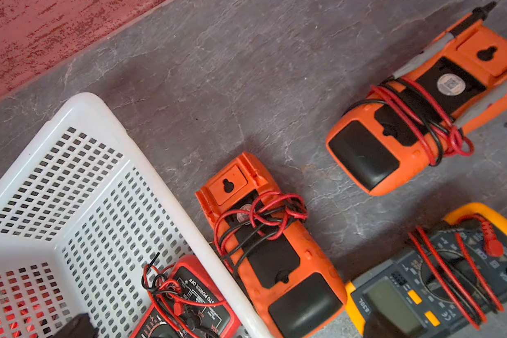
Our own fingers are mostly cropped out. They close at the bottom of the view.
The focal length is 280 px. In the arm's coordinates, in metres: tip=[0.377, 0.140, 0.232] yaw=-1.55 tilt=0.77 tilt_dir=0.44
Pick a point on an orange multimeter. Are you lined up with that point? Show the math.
Orange multimeter: pixel (285, 273)
Going straight down, the gripper lands at: (293, 276)
Gap right in the picture ≈ -0.008 m
Gap up in the picture ≈ 0.002 m
Picture right, in the arm's axes = (cos(yaw), sin(yaw)) = (cos(-1.55), sin(-1.55)) = (0.021, -1.000)
Picture up, in the arm's axes = (-sin(yaw), cos(yaw)) = (1.000, 0.021)
Move = gap right · picture right + gap up · picture up = -0.008 · (0.021, -1.000) + 0.002 · (1.000, 0.021) = (0.002, 0.008) m
New position = tip + move = (0.377, 0.140) + (0.002, 0.008) = (0.379, 0.148) m
Length of the move = √(0.002² + 0.008²) = 0.008 m
Lined up (within 0.02 m)? 0.008 < 0.02, so yes
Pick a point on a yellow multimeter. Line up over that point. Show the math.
Yellow multimeter: pixel (465, 266)
Going straight down, the gripper lands at: (293, 276)
Gap right in the picture ≈ 0.128 m
Gap up in the picture ≈ 0.011 m
Picture right, in the arm's axes = (cos(yaw), sin(yaw)) = (cos(-1.55), sin(-1.55)) = (0.021, -1.000)
Picture up, in the arm's axes = (-sin(yaw), cos(yaw)) = (1.000, 0.021)
Move = gap right · picture right + gap up · picture up = 0.128 · (0.021, -1.000) + 0.011 · (1.000, 0.021) = (0.014, -0.128) m
New position = tip + move = (0.377, 0.140) + (0.014, -0.128) = (0.391, 0.012) m
Length of the move = √(0.014² + (-0.128)²) = 0.129 m
Lined up before the move (within 0.02 m)? 0.129 ≥ 0.02, so no
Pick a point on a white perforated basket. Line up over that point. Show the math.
White perforated basket: pixel (79, 213)
Going straight down, the gripper lands at: (293, 276)
Gap right in the picture ≈ -0.303 m
Gap up in the picture ≈ 0.062 m
Picture right, in the arm's axes = (cos(yaw), sin(yaw)) = (cos(-1.55), sin(-1.55)) = (0.021, -1.000)
Picture up, in the arm's axes = (-sin(yaw), cos(yaw)) = (1.000, 0.021)
Move = gap right · picture right + gap up · picture up = -0.303 · (0.021, -1.000) + 0.062 · (1.000, 0.021) = (0.056, 0.304) m
New position = tip + move = (0.377, 0.140) + (0.056, 0.304) = (0.433, 0.444) m
Length of the move = √(0.056² + 0.304²) = 0.309 m
Lined up before the move (within 0.02 m)? 0.309 ≥ 0.02, so no
